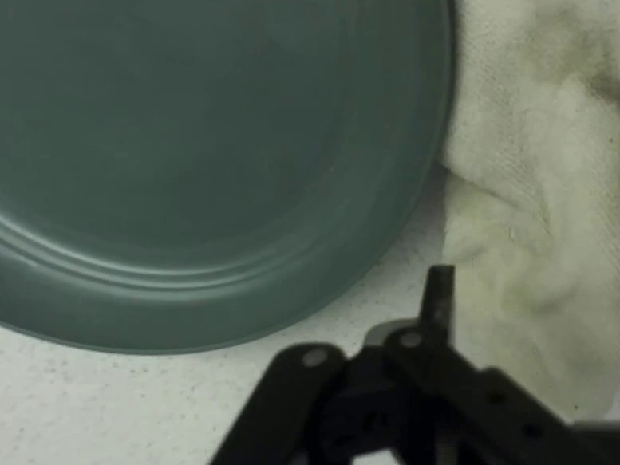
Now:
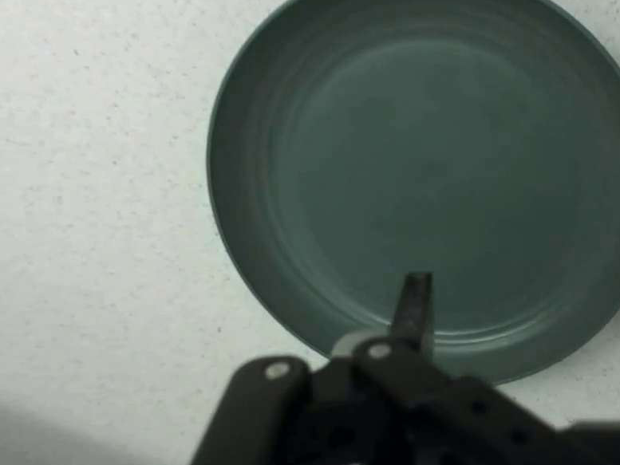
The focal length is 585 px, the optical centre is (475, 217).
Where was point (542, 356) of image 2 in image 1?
[299, 303]
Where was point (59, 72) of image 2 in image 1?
out of view
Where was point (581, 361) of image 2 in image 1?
[373, 317]
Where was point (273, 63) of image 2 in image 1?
out of view
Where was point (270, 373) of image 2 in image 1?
on the gripper
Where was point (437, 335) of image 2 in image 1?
[156, 276]
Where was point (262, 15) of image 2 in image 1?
out of view
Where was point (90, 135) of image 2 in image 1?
out of view
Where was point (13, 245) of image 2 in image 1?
out of view
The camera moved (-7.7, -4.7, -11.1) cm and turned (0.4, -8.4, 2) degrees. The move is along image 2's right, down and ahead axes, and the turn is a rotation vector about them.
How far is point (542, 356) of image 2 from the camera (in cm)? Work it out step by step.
In image 1: (299, 303)
Lens distortion: small
Without the rotation = (299, 303) rotated by (-0.4, 8.4, -2) degrees = (392, 309)
Parallax in x = 392 - 542 = -150 px
Pixels from centre = 392 - 475 = -83 px
Depth = (focal length * move right - pixels from centre * move ahead) / parallax = (585 * (-7.7) - (-83) * (-11.1)) / (-150) = (-4504.5 - 921.3) / (-150) = -5425.8 / (-150) = 36.2 cm
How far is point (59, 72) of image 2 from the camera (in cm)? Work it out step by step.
In image 1: out of view, so can't triangulate
Depth ≈ 35.6 cm
